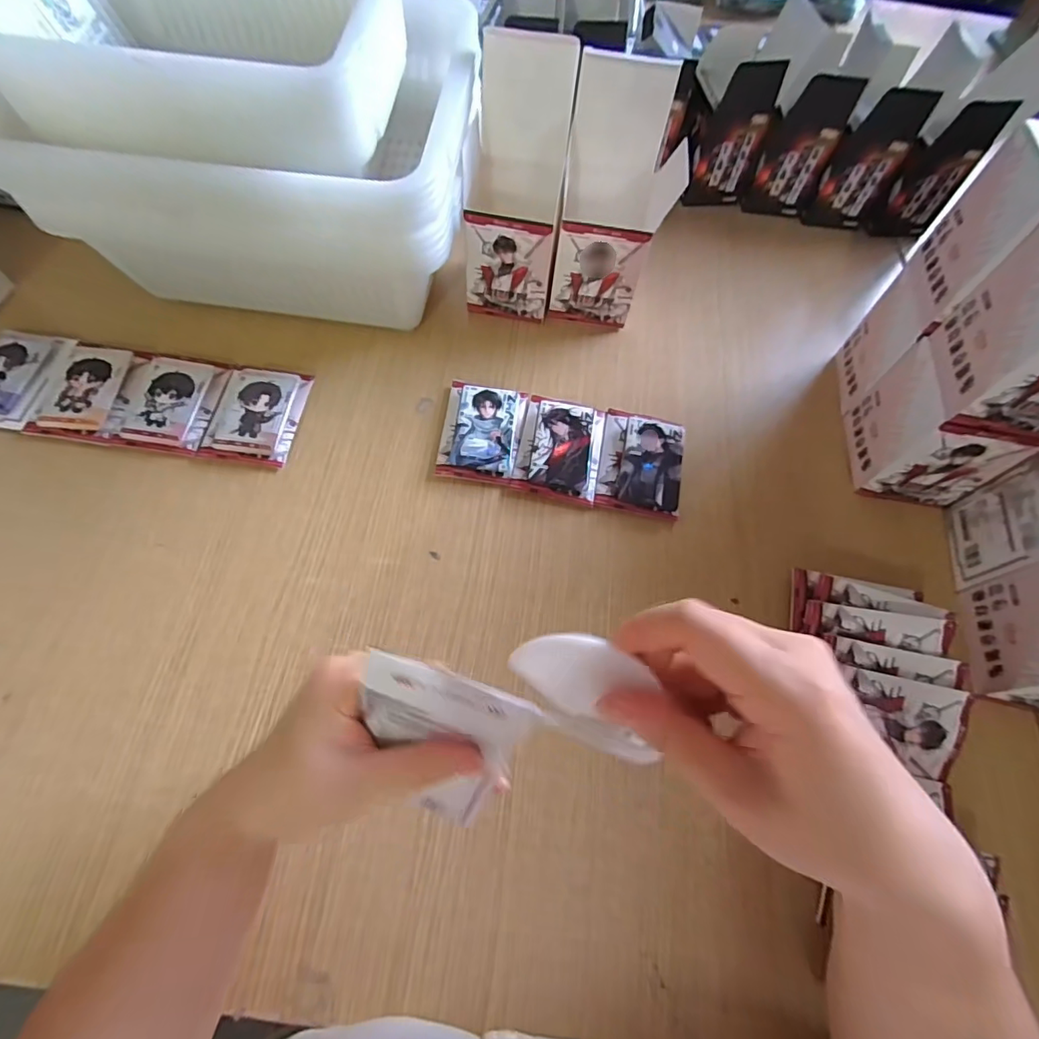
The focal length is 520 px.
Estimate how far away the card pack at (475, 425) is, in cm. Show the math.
Edge pixels: (489, 387), (471, 479)
Actual size ≈ 8.4 cm
Size in pixels = √((489 - 471)² + (479 - 387)²) = 94 px
Depth = focal length × actual size / size in pixels = 520 × 8.4 / 94 = 46.5 cm
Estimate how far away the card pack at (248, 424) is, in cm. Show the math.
Edge pixels: (270, 370), (239, 459)
Actual size ≈ 8.3 cm
Size in pixels = √((270 - 239)² + (459 - 370)²) = 94 px
Depth = focal length × actual size / size in pixels = 520 × 8.3 / 94 = 45.9 cm
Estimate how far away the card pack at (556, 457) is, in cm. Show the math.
Edge pixels: (573, 403), (549, 497)
Actual size ≈ 8.6 cm
Size in pixels = √((573 - 549)² + (497 - 403)²) = 97 px
Depth = focal length × actual size / size in pixels = 520 × 8.6 / 97 = 46.1 cm
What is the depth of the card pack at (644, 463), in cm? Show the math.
Edge pixels: (649, 417), (636, 511)
Actual size ≈ 8.5 cm
Size in pixels = √((649 - 636)² + (511 - 417)²) = 95 px
Depth = focal length × actual size / size in pixels = 520 × 8.5 / 95 = 46.5 cm
